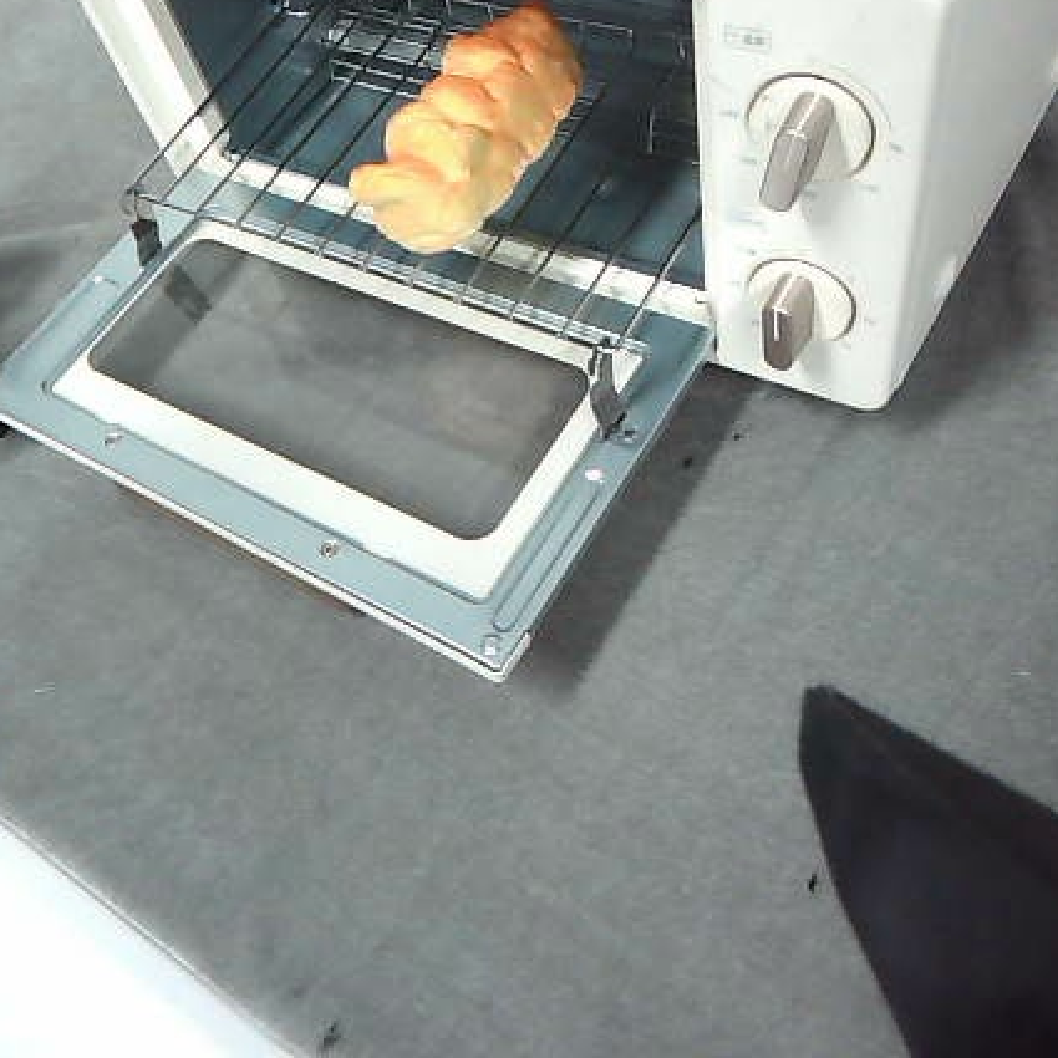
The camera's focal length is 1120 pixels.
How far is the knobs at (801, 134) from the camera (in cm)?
34.5
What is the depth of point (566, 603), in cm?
43.1
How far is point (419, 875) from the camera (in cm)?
38.6
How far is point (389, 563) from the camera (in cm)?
40.7
